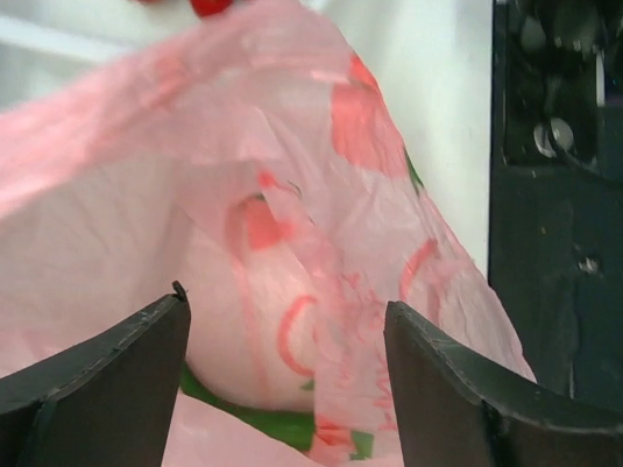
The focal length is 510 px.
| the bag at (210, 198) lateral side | left |
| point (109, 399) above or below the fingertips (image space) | below |
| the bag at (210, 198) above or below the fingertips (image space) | above |
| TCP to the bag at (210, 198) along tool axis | 0.210 metres |
